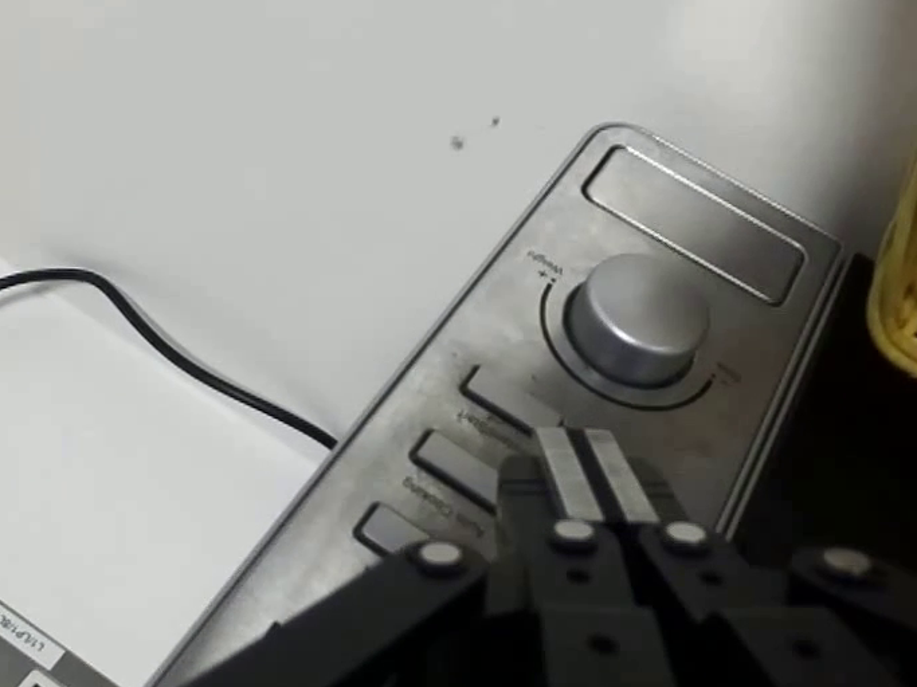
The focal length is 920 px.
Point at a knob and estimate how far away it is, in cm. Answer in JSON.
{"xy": [639, 318], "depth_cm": 21.2}
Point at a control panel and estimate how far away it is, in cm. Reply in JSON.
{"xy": [310, 565], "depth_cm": 17.6}
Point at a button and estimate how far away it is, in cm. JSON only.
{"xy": [451, 464], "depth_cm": 19.4}
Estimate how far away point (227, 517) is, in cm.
51.1
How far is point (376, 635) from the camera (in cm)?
10.8
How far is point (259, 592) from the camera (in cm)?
17.1
